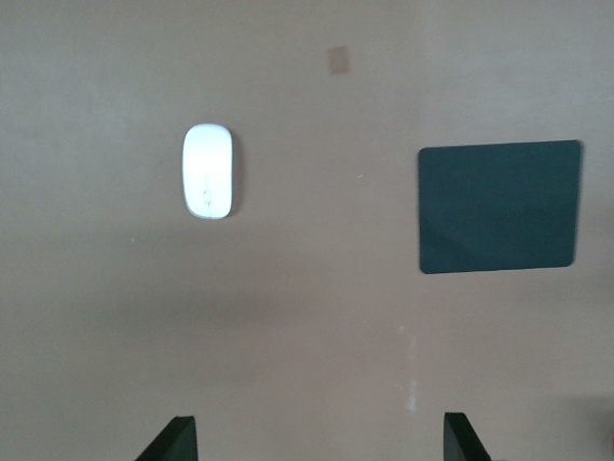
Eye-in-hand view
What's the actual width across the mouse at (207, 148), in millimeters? 61
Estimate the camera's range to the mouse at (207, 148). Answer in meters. 0.502
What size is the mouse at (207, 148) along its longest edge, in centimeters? 11.4
